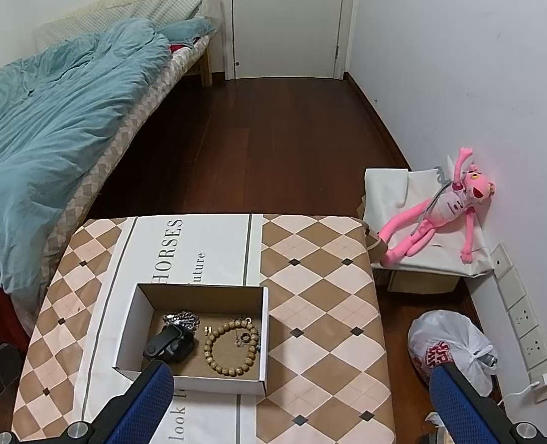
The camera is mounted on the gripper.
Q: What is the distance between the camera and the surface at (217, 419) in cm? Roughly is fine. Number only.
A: 32
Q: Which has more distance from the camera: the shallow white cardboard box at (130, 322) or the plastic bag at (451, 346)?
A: plastic bag
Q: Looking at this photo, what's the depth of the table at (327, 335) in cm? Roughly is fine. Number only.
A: 40
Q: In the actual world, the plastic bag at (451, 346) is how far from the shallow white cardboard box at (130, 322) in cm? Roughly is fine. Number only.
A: 71
